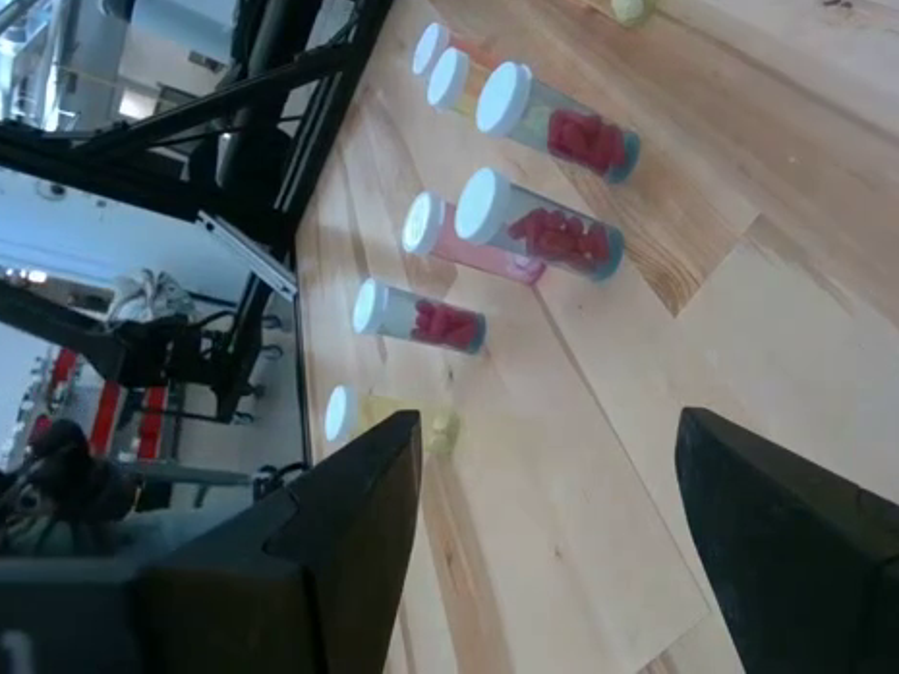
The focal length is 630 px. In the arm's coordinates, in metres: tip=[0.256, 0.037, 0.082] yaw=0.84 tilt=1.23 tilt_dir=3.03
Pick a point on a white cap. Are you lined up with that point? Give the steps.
White cap: pixel (509, 85)
Spot straight below the gripper: (852, 504)
Offset right in the image ≈ -0.041 m
Offset up in the image ≈ 0.149 m
Image right, in the arm's axes = (cos(yaw), sin(yaw)) = (cos(0.84), sin(0.84)) = (0.667, 0.745)
Image up, in the arm's axes = (-sin(yaw), cos(yaw)) = (-0.745, 0.667)
Move = offset right · image right + offset up · image up = -0.041 · (0.667, 0.745) + 0.149 · (-0.745, 0.667) = (-0.138, 0.069) m
Target = tip + move = (0.256, 0.037) + (-0.138, 0.069) = (0.118, 0.106) m
Length of the move = √((-0.138)² + 0.069²) = 0.154 m
Lined up (within 0.02 m)? 0.154 ≥ 0.02, so no
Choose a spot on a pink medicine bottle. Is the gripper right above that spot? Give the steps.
Pink medicine bottle: pixel (432, 240)
Spot straight below the gripper: (852, 504)
Offset right in the image ≈ -0.104 m
Offset up in the image ≈ 0.123 m
Image right, in the arm's axes = (cos(yaw), sin(yaw)) = (cos(0.84), sin(0.84)) = (0.667, 0.745)
Image up, in the arm's axes = (-sin(yaw), cos(yaw)) = (-0.745, 0.667)
Move = offset right · image right + offset up · image up = -0.104 · (0.667, 0.745) + 0.123 · (-0.745, 0.667) = (-0.161, 0.005) m
Target = tip + move = (0.256, 0.037) + (-0.161, 0.005) = (0.095, 0.042) m
Length of the move = √((-0.161)² + 0.005²) = 0.161 m
Lined up (within 0.02 m)? 0.161 ≥ 0.02, so no
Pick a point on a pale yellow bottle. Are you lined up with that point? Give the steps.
Pale yellow bottle: pixel (358, 412)
Spot straight below the gripper: (852, 504)
Offset right in the image ≈ -0.182 m
Offset up in the image ≈ 0.074 m
Image right, in the arm's axes = (cos(yaw), sin(yaw)) = (cos(0.84), sin(0.84)) = (0.667, 0.745)
Image up, in the arm's axes = (-sin(yaw), cos(yaw)) = (-0.745, 0.667)
Move = offset right · image right + offset up · image up = -0.182 · (0.667, 0.745) + 0.074 · (-0.745, 0.667) = (-0.177, -0.086) m
Target = tip + move = (0.256, 0.037) + (-0.177, -0.086) = (0.079, -0.049) m
Length of the move = √((-0.177)² + (-0.086)²) = 0.197 m
Lined up (within 0.02 m)? 0.197 ≥ 0.02, so no
